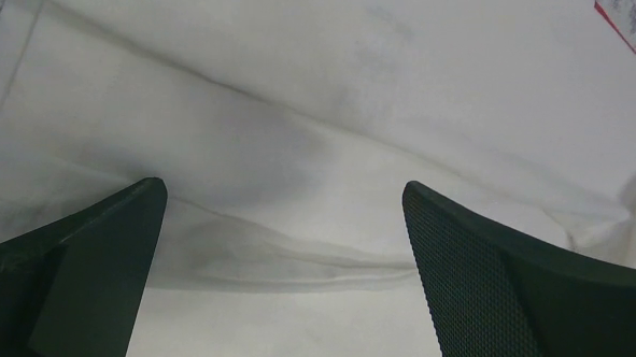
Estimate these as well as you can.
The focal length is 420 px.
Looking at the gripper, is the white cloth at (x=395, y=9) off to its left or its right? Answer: Right, I think.
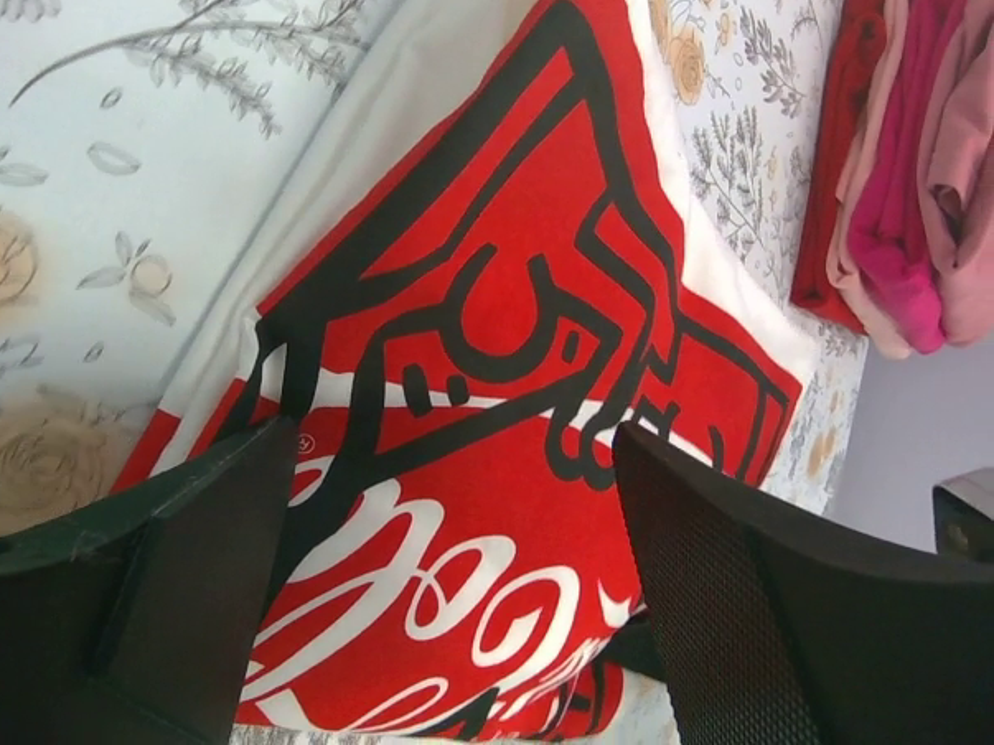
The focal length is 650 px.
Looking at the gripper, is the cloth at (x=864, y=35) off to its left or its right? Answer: Right, I think.
